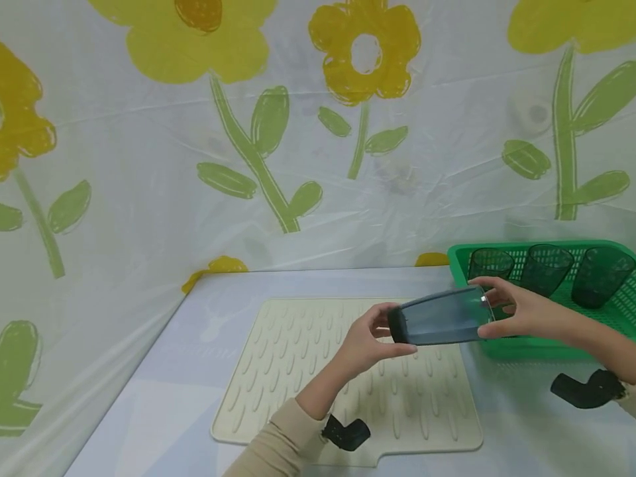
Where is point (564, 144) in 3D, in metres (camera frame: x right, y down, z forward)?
(0.479, -0.203, 0.559)

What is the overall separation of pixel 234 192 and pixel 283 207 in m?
0.108

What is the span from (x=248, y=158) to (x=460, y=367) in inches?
23.02

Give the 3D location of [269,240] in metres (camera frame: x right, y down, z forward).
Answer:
(-0.113, 0.007, 0.755)

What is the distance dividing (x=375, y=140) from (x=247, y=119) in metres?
0.245

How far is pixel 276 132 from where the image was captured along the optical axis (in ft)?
1.998

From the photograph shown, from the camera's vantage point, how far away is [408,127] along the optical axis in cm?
57.6

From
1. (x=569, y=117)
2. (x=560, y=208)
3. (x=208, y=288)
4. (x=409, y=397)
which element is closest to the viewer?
(x=409, y=397)

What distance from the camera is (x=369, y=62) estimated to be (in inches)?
20.39

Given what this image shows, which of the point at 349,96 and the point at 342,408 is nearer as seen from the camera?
the point at 342,408

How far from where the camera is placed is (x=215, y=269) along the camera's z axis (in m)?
0.818

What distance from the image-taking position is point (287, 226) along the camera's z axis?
0.728 m

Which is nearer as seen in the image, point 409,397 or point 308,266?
point 409,397

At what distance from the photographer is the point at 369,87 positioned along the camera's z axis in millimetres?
542

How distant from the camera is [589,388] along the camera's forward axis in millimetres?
295

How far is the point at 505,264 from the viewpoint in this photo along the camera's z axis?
542 mm

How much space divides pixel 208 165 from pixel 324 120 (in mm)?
254

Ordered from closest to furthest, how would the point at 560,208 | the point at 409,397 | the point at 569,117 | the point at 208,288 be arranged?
the point at 409,397
the point at 569,117
the point at 560,208
the point at 208,288

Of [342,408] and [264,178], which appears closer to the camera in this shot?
[342,408]

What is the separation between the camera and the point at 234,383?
555 millimetres

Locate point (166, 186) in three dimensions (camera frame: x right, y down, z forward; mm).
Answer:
(-293, -113, 642)

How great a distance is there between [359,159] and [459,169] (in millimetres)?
207

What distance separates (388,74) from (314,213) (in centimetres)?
33.5
